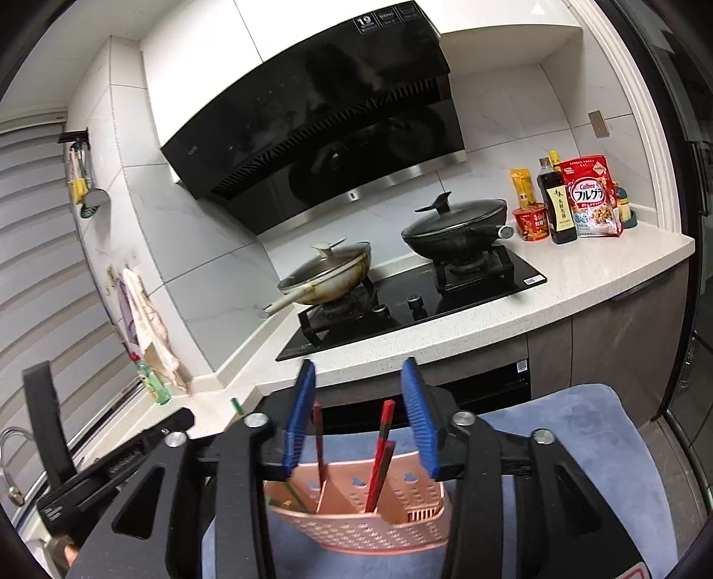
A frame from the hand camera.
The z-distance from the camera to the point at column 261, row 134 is 65.7 cm.
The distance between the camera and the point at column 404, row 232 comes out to 77.4 cm.
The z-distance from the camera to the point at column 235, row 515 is 4.5 cm.
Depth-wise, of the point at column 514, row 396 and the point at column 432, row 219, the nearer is the point at column 514, row 396.
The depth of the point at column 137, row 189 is 57.4 cm.
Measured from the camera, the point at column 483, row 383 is 57.0 cm away.
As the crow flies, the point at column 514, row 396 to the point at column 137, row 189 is 118.0 cm.
